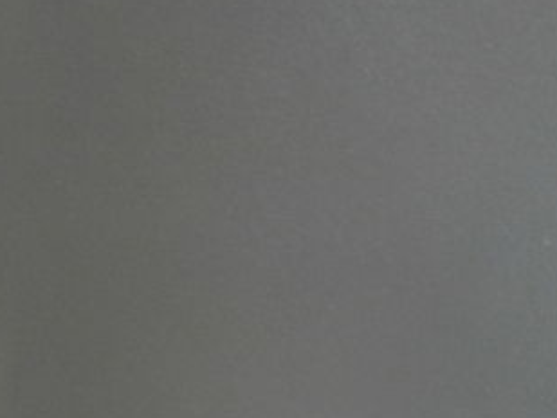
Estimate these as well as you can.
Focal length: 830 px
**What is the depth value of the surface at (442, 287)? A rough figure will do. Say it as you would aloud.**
two hundred twenty-one millimetres

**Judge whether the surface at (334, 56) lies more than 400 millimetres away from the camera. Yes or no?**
no

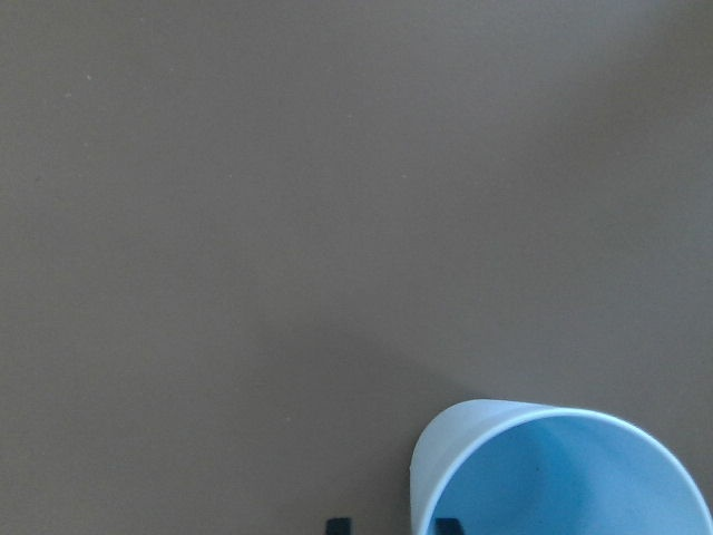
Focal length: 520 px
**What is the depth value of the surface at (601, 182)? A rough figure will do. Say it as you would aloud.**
two hundred twenty-two millimetres

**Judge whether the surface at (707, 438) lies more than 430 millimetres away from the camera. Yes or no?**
no

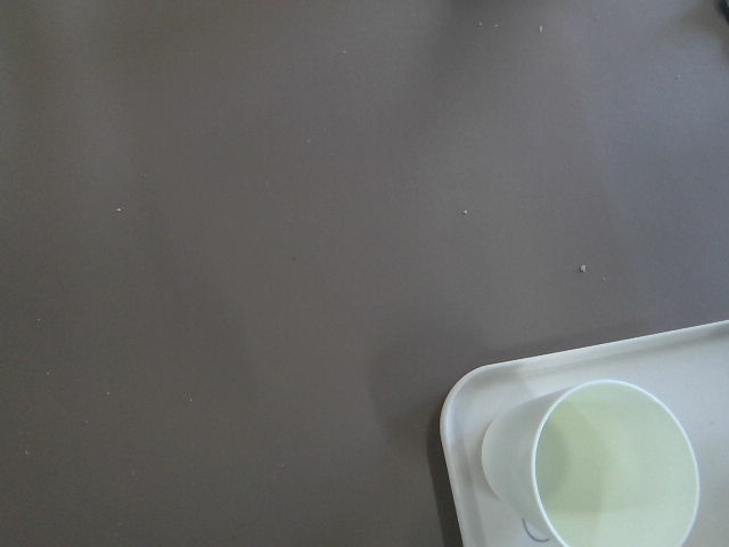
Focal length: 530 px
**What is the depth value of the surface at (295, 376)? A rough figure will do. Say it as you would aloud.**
two hundred ninety millimetres

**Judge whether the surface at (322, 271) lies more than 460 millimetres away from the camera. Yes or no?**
no

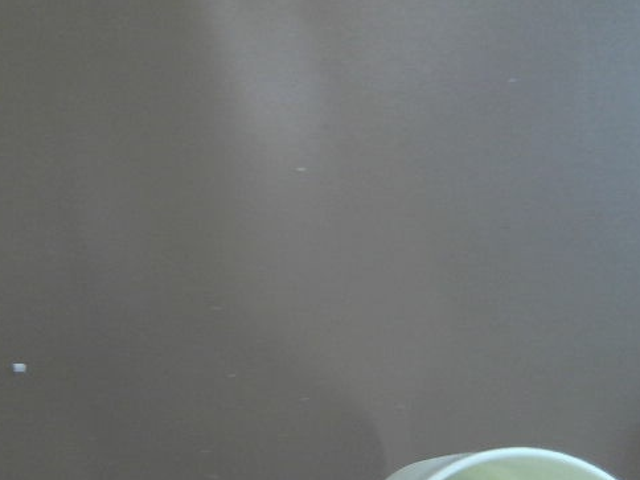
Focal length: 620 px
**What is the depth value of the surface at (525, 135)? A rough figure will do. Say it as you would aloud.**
two hundred ninety-six millimetres

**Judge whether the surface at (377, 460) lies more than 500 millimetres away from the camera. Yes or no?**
no

